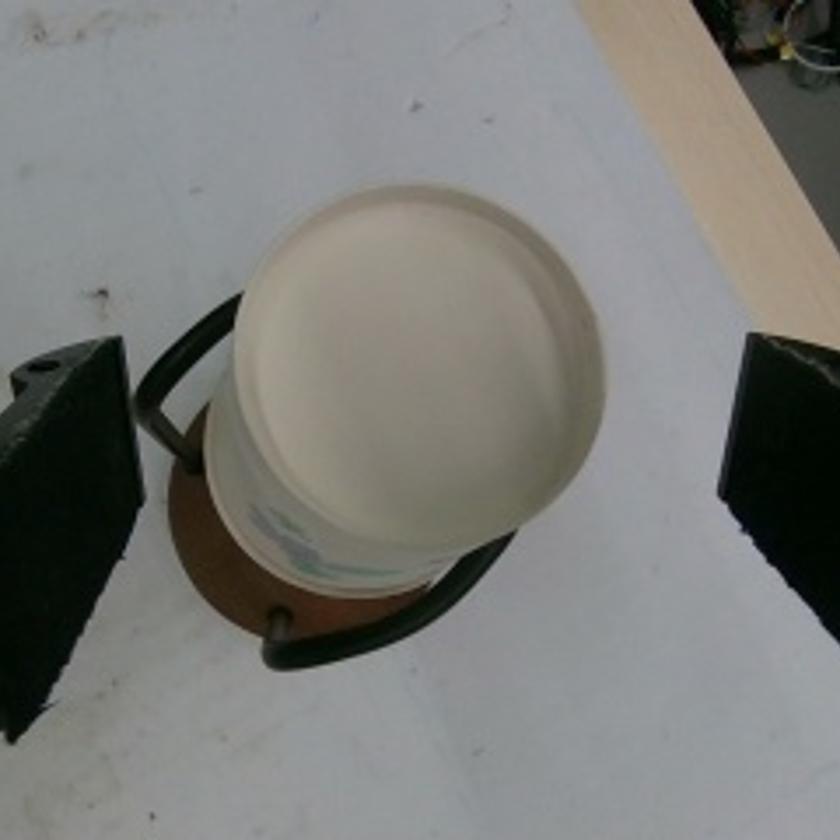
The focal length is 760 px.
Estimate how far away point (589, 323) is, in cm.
11.8
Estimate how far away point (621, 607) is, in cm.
30.0
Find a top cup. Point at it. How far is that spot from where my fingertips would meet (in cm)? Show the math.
Where the fingertips would meet: pixel (430, 463), depth ~ 11.2 cm
Top cup: pixel (418, 372), depth ~ 11.5 cm
Ahead = object depth - fingertip depth = 11.5 - 11.2 = 0.3 cm
Right of the fingertips ~ -0.2 cm
Down from the fingertips ~ -1.3 cm
Total distance = sqrt(ahead**2 + right**2 + down**2) = sqrt(0.3**2 + (-0.2)**2 + (-1.3)**2) = 1.3 cm
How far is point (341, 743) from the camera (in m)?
0.278
